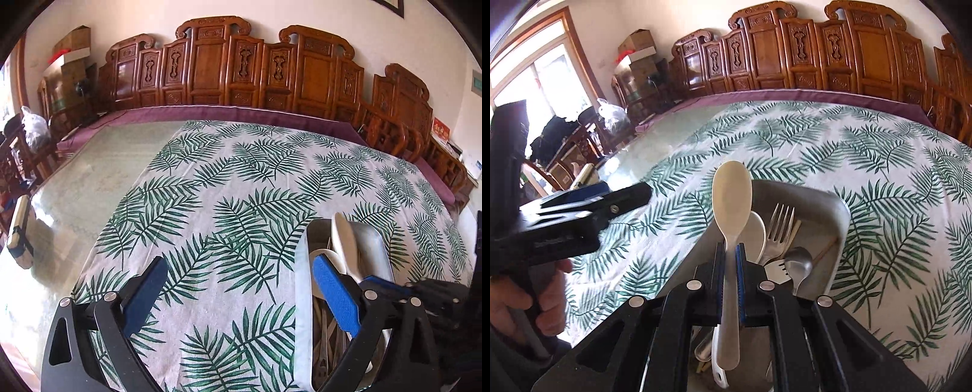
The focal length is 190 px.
Is the tray located at x=301, y=287 nearer than 8cm to the camera or not?
A. No B. Yes
A.
Is the cream spoon located at x=344, y=241 nearer than 30cm to the camera or not?
A. Yes B. No
A.
Is the leaf-print cloth located at x=241, y=187 nearer than 10cm to the camera or not?
A. No B. Yes
A.
Is point x=368, y=164 nearer than 70cm to the camera or not?
A. Yes B. No
A.
